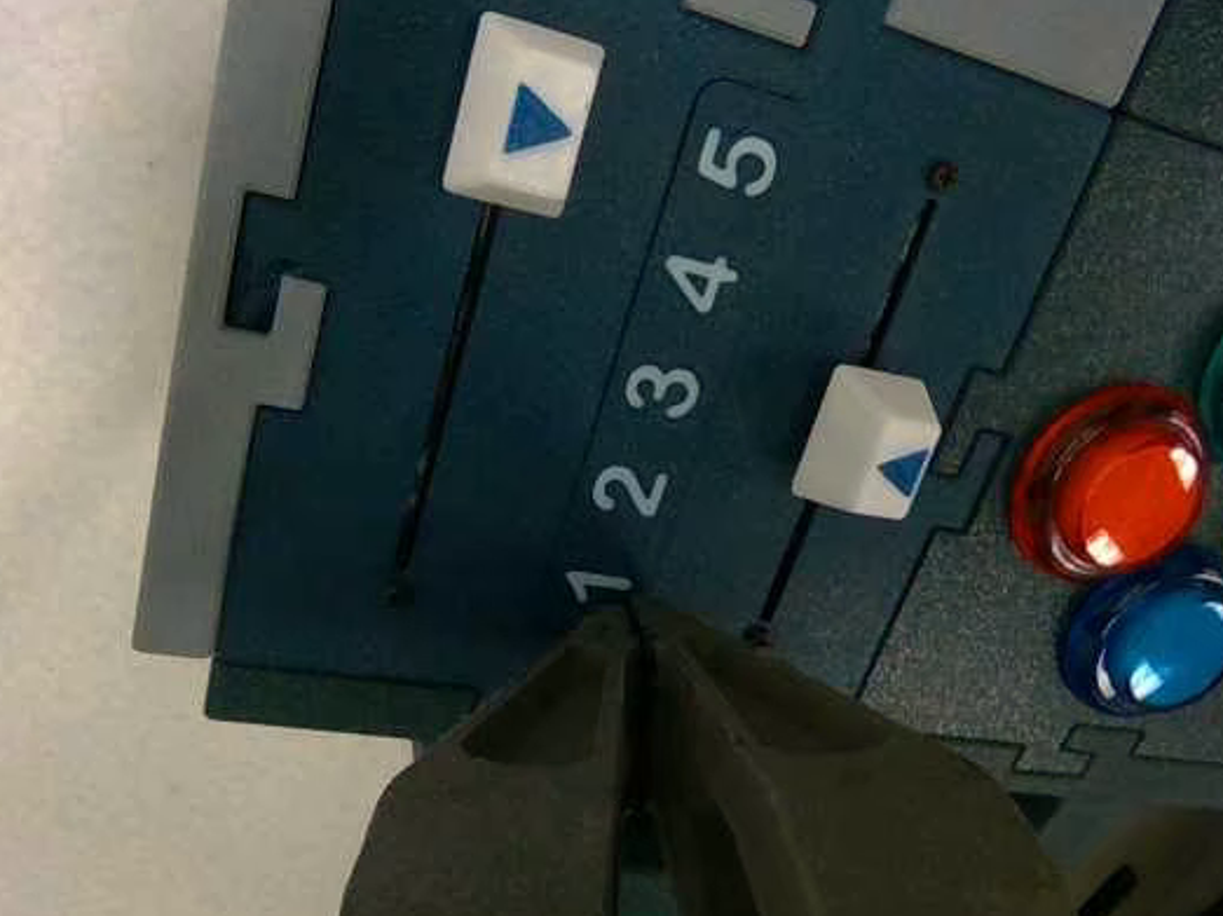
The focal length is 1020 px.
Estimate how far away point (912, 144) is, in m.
0.128
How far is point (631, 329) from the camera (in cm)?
13.0
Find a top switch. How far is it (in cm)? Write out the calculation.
Location: (533, 64)
Endpoints: (499, 205), (544, 28)
Span in the image = √((544 − 499)² + (205 − 28)²) = 183 px
Actual span ≈ 1.8 cm
Distance from the camera = focal length × actual span / span in the image = 1020 × 1.8 / 183 = 10.0 cm
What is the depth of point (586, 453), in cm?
13.5
